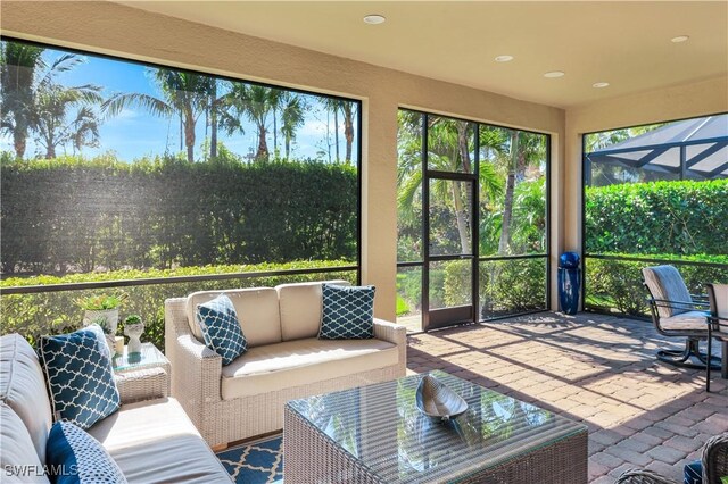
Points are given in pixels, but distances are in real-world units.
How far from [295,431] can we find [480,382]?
238cm

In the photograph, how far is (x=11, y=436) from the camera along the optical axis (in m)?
1.31

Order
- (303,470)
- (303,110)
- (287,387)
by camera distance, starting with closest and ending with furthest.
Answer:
(303,470) < (287,387) < (303,110)

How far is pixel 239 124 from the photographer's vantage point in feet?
15.3

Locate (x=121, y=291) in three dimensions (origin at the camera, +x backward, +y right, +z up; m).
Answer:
(-4.04, -2.09, -0.43)

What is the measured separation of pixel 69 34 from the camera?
3.67 m

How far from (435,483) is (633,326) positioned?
584cm

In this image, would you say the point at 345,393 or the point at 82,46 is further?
the point at 82,46

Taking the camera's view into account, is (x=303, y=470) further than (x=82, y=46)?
No

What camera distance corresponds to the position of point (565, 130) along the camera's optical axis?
7.62 metres

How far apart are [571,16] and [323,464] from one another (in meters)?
4.06

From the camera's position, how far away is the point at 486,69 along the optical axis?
18.4 ft

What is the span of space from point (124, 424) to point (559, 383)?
3.50m

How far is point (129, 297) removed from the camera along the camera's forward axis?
4082 mm

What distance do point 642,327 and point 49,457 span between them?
6831 millimetres

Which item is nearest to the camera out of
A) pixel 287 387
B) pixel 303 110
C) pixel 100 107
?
pixel 287 387

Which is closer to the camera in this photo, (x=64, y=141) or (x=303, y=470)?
(x=303, y=470)

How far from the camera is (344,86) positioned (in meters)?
5.18

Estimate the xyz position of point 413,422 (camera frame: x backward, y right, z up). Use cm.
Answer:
(-221, 23, -85)

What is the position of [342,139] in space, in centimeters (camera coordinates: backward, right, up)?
(-536, -24, 117)

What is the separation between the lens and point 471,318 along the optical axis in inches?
264

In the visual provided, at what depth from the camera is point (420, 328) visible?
20.3 ft

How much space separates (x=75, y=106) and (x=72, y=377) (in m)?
2.56
